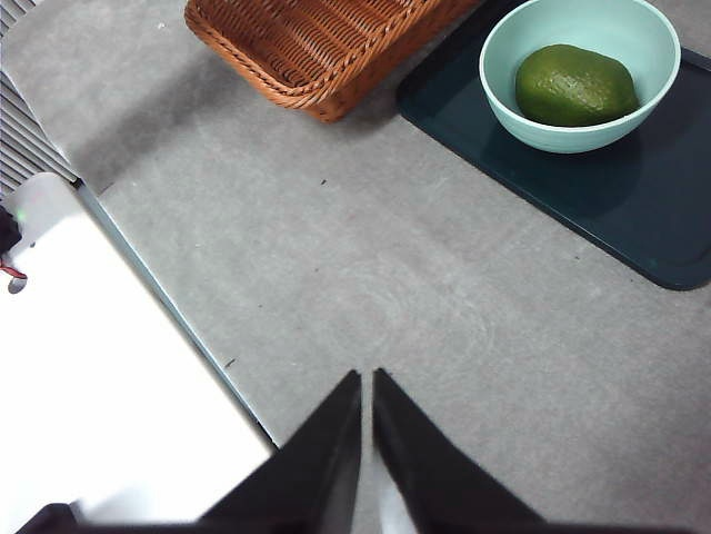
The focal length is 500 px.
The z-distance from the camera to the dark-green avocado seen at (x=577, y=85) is 320 millimetres.
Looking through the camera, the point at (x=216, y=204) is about 427 millimetres away.
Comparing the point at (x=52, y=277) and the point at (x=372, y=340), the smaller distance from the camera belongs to the point at (x=372, y=340).
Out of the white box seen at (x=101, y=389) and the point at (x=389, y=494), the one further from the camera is the white box seen at (x=101, y=389).
